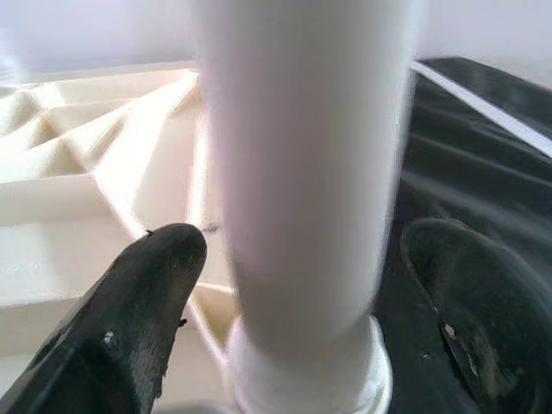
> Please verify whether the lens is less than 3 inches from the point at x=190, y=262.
Nope
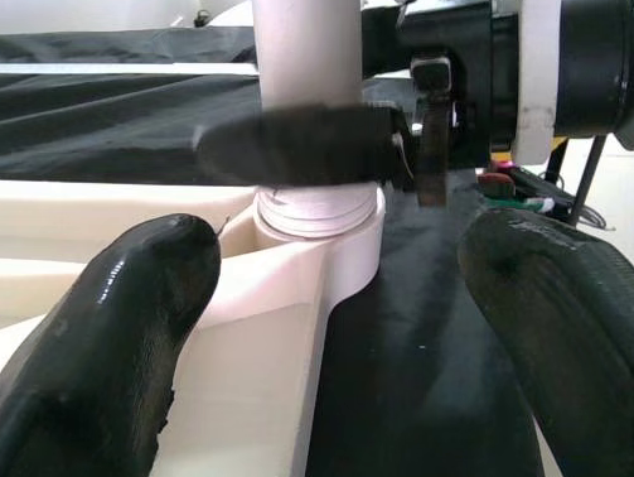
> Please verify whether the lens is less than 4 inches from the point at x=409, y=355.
Nope
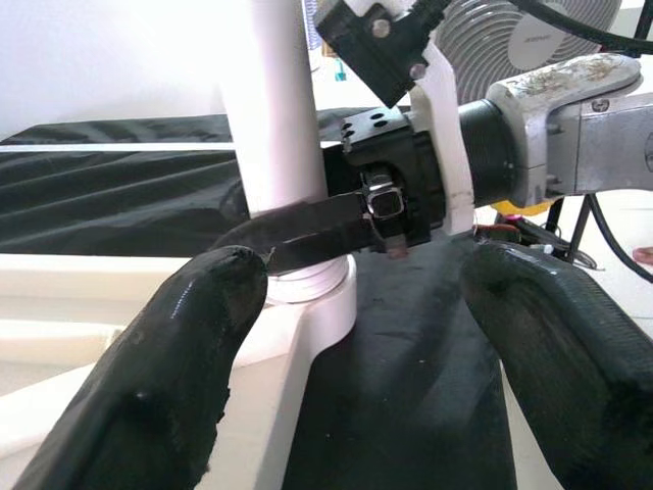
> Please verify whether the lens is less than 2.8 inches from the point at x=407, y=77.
Nope
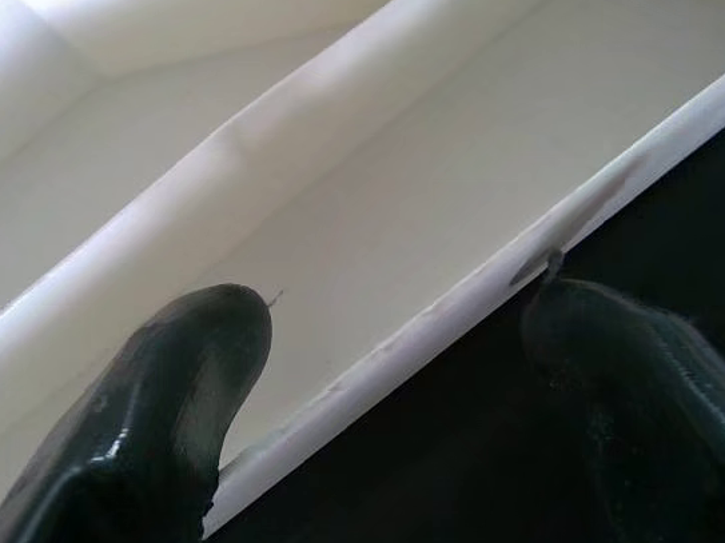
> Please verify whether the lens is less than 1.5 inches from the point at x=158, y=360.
Nope
